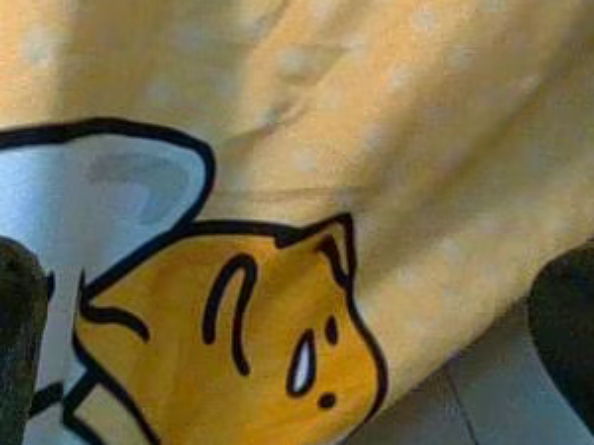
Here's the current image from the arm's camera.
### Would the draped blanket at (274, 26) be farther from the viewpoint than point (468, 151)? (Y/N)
N

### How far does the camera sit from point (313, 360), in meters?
around 0.34m

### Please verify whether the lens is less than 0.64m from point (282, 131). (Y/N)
Y

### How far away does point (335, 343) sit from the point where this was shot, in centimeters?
around 35cm

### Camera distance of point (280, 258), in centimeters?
around 32cm

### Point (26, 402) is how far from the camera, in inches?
around 4in

